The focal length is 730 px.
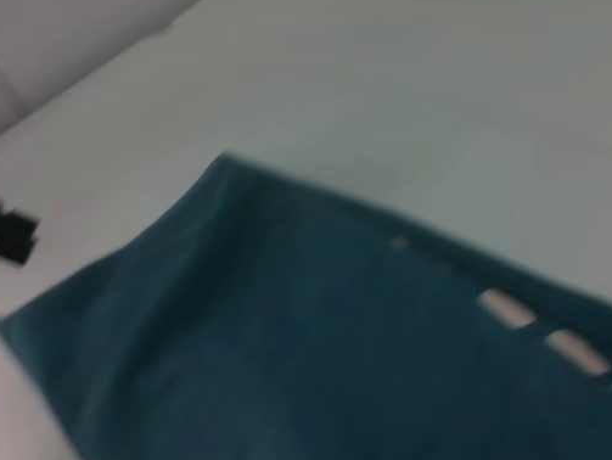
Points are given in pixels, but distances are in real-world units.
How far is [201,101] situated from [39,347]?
28.7 cm

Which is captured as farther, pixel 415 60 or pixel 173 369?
pixel 415 60

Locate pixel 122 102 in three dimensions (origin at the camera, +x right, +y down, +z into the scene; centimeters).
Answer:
(-17.9, -12.4, 73.6)

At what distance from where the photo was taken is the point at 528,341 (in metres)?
0.37

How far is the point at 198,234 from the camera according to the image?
1.711ft

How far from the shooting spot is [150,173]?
0.62 metres

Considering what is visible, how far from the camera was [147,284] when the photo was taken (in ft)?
1.64

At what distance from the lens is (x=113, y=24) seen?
0.80 metres

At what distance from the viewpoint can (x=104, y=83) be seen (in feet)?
2.57

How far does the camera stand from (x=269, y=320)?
44.6 cm

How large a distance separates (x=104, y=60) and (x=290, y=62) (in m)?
0.24

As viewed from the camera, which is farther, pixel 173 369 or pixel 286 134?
pixel 286 134

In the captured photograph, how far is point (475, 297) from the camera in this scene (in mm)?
406

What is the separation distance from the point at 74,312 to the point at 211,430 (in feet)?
0.49

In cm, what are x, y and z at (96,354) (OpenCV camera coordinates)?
(-13.1, 7.8, 47.0)

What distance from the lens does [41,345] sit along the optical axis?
489mm

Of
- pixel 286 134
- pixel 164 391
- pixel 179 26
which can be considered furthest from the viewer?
pixel 179 26

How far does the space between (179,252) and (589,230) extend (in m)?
0.27

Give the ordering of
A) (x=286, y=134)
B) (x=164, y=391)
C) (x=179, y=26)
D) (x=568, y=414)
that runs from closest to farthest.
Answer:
(x=568, y=414) → (x=164, y=391) → (x=286, y=134) → (x=179, y=26)

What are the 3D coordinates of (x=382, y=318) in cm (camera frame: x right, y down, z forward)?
(4.4, 5.0, 41.7)

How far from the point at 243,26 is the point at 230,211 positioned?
0.31 meters

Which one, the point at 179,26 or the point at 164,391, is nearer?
the point at 164,391

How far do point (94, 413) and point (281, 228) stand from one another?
165mm
